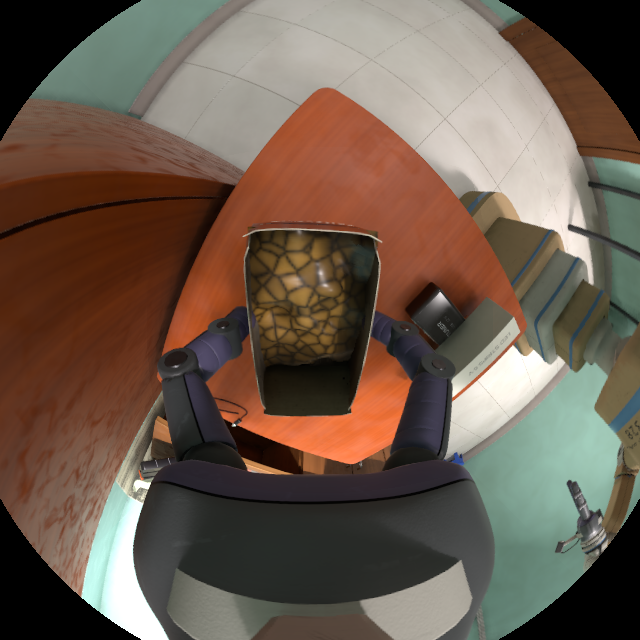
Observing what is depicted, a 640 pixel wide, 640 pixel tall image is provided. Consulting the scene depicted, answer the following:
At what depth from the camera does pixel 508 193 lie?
2.202 ft

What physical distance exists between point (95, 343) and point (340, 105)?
0.307m

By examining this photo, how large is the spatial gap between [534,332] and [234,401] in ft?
2.424

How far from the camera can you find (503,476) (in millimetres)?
1340

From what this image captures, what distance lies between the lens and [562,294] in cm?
30.3

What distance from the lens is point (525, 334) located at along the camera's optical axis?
483 mm

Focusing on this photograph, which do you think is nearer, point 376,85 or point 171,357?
point 171,357

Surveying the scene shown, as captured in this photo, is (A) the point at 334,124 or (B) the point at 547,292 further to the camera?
(B) the point at 547,292

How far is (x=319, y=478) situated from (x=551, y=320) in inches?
25.05

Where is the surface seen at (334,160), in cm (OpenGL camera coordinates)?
(1.4, 15.6, -17.6)

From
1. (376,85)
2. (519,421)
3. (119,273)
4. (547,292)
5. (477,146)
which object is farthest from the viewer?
(519,421)

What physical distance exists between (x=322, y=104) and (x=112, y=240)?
0.217m

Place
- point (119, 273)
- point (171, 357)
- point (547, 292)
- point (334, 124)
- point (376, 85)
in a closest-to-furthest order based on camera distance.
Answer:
point (171, 357) → point (119, 273) → point (334, 124) → point (547, 292) → point (376, 85)

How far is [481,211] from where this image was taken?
1.862 ft

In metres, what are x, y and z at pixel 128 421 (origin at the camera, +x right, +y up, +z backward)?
(-0.349, -0.185, -0.264)

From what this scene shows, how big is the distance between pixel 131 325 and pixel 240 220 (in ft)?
0.520

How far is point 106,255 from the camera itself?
85 mm

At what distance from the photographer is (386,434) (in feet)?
1.299

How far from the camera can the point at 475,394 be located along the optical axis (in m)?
1.342

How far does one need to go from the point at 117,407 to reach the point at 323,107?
43.8 centimetres

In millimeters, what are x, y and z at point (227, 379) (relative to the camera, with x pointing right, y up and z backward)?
(-142, -91, -310)

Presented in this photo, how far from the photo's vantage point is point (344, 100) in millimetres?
141

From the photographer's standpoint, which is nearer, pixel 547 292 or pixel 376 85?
pixel 547 292
